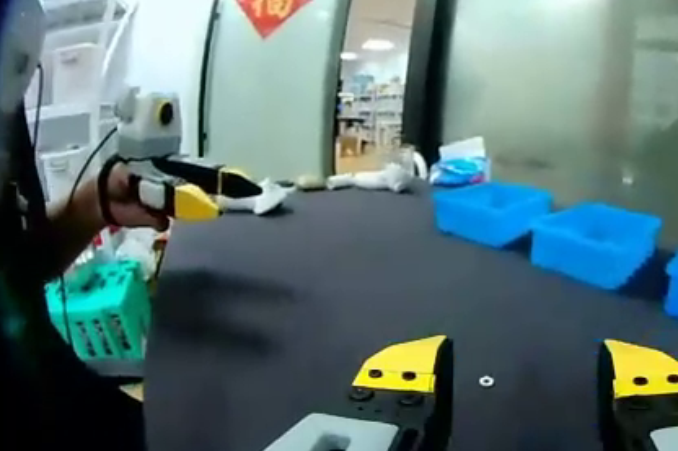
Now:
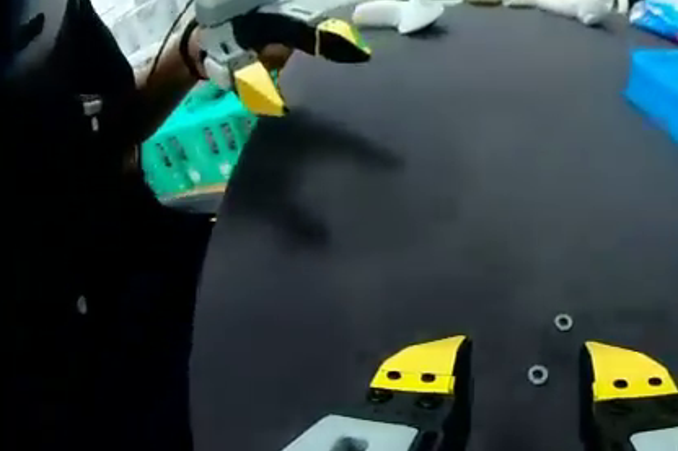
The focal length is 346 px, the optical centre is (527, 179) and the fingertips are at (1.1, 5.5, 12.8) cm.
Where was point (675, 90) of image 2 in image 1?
[474, 208]
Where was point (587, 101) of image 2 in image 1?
[410, 238]
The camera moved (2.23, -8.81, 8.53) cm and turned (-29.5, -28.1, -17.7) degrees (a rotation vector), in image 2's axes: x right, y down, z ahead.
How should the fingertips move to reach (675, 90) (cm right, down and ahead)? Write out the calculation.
In image 1: (474, 208)
Lens distortion: too large to triangulate
Depth by eye: about 30.0 cm
Right of the camera: about 14.1 cm
Down from the camera: about -8.5 cm
From the fingertips = (right, down, depth) - fingertips = (14.1, -8.5, 30.0) - (1.1, 5.5, 12.8) = (13.0, -14.0, 17.2) cm
If I closed now, would that point be between the fingertips? no
